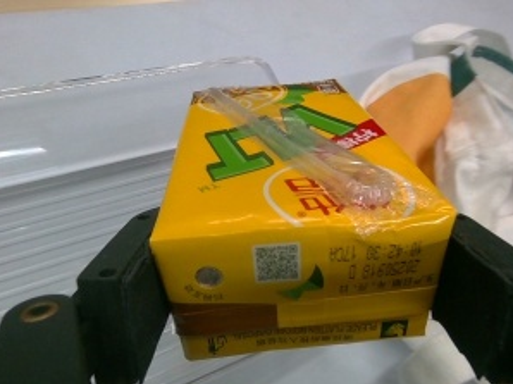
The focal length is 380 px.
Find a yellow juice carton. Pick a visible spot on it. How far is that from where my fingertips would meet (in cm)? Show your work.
Where the fingertips would meet: pixel (293, 231), depth ≈ 11.4 cm
Yellow juice carton: pixel (295, 271), depth ≈ 7.9 cm
Ahead = object depth - fingertip depth = 7.9 - 11.4 = -3.5 cm
Right of the fingertips ≈ -0.3 cm
Down from the fingertips ≈ 0.6 cm
Distance = sqrt(ahead^2 + right^2 + down^2) = sqrt((-3.5)^2 + (-0.3)^2 + 0.6^2) = 3.6 cm
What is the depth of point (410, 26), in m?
0.418
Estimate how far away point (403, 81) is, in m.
0.295
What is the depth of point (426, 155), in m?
0.264
